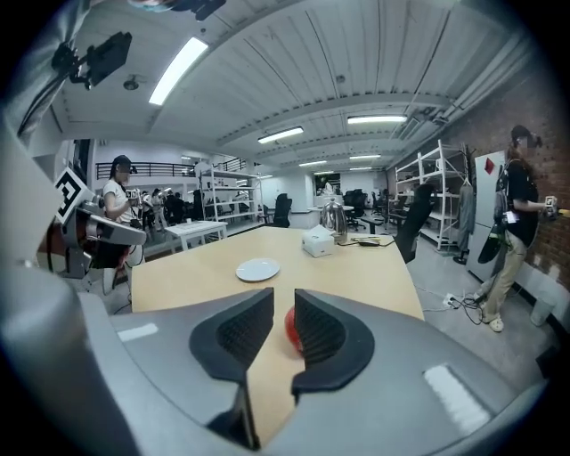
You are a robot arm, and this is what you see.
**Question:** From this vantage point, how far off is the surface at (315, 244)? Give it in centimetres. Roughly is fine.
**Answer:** Approximately 51 cm.

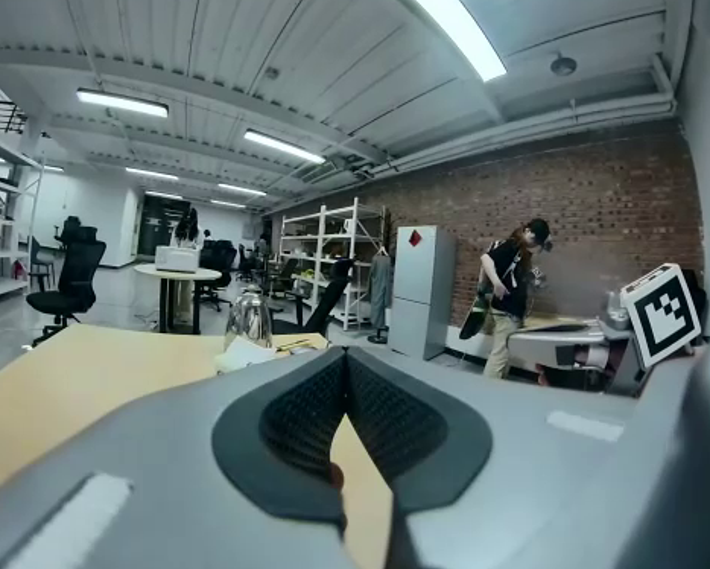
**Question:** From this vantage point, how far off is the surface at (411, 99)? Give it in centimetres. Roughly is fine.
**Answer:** Approximately 192 cm.

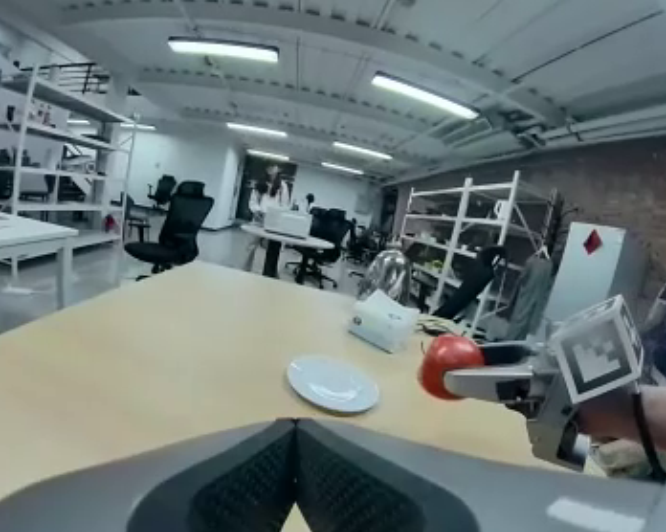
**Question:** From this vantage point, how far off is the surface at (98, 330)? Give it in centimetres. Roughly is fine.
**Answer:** Approximately 38 cm.

